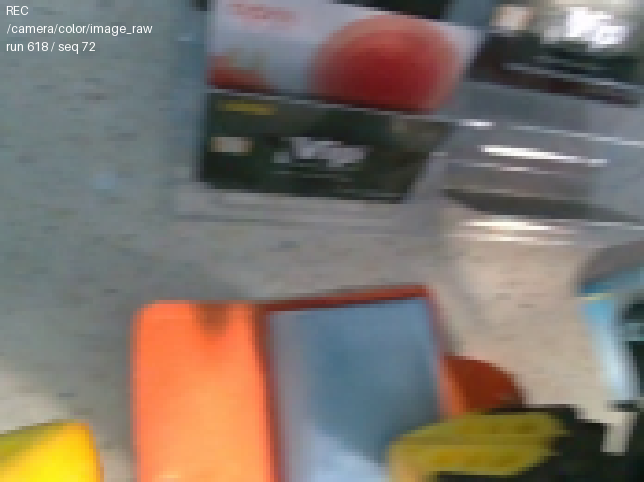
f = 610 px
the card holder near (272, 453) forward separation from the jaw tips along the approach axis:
9.3 centimeters
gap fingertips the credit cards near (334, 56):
14.5 centimeters
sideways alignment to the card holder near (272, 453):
4.5 centimeters to the left
